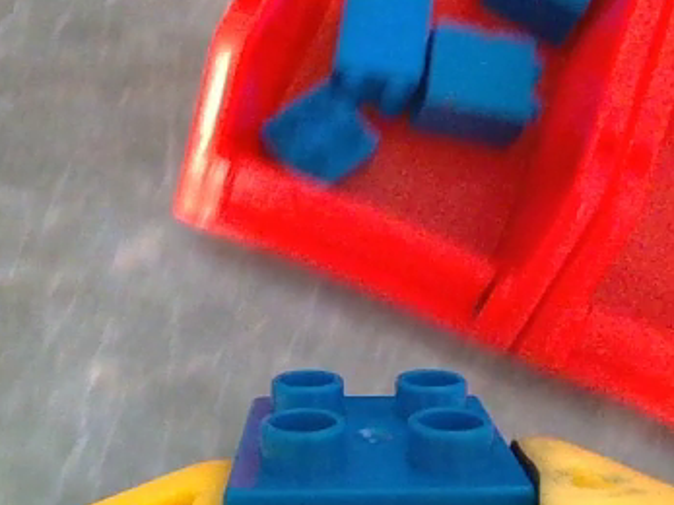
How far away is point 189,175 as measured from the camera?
243mm

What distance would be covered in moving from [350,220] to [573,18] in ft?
0.42

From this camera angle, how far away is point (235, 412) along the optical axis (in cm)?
26.7

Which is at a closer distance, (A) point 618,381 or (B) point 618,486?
(B) point 618,486

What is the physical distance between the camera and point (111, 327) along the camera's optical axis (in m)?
0.27

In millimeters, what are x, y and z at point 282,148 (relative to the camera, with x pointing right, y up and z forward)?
(-19, 37, 268)

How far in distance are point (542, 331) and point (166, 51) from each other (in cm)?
17.7

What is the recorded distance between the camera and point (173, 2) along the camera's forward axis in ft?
1.00

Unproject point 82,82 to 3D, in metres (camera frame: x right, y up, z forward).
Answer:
(-0.096, 0.065, 0.292)

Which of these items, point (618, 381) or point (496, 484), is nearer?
point (496, 484)

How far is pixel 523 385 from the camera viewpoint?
0.28 meters

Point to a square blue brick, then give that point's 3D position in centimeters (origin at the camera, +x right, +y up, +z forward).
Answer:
(377, 490), at (0.4, -2.4, 7.7)

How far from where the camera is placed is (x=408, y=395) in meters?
0.10

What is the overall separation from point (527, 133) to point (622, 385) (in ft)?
0.35

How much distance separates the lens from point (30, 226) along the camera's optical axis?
277mm

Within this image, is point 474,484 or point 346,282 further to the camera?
point 346,282

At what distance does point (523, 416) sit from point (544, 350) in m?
0.04

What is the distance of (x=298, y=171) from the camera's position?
0.27 metres
